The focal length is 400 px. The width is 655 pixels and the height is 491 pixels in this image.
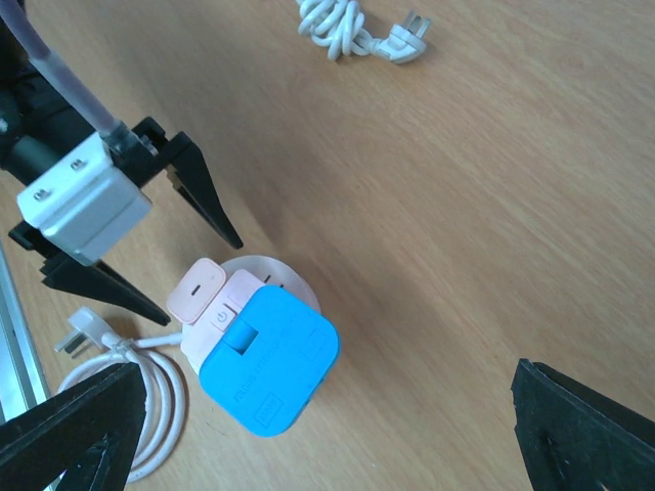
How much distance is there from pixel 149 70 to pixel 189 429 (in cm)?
37.6

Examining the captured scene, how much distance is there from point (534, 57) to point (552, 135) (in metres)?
0.08

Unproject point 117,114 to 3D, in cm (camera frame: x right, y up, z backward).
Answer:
(-22.5, 13.9, -43.3)

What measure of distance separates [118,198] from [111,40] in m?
0.41

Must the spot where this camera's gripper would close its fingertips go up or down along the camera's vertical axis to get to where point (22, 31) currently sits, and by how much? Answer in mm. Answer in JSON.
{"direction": "up", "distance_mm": 111}

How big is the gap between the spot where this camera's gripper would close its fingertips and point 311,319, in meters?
0.11

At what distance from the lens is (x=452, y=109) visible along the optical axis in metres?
0.35

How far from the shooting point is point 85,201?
17.3 centimetres

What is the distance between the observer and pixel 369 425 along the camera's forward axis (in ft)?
0.90

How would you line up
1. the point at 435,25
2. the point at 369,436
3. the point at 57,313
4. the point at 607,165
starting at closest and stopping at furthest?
the point at 369,436 → the point at 607,165 → the point at 57,313 → the point at 435,25

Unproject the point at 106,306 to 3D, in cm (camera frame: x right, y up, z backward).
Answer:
(-19.1, -5.6, -35.1)

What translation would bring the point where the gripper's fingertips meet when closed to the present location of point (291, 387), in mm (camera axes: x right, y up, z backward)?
(-17, -36, -97)

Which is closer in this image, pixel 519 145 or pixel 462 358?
pixel 462 358

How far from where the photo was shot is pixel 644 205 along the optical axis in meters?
0.28

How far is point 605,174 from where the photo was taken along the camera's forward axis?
29.8 centimetres

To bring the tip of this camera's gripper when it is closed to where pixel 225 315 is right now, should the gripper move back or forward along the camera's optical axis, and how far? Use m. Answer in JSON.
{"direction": "forward", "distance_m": 0.131}

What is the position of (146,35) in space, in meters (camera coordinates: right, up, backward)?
(-0.209, 0.244, -0.469)

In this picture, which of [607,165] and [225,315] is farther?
[607,165]

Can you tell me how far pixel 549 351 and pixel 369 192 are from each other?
17.4 cm

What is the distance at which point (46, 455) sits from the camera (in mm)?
64

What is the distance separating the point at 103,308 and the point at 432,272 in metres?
0.28

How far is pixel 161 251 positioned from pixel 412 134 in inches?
9.62

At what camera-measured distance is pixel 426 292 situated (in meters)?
0.30

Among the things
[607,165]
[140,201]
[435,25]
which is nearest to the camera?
[140,201]

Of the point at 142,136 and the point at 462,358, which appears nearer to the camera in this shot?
the point at 142,136

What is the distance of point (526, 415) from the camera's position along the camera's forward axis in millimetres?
88

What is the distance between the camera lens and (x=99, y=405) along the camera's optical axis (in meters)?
0.08
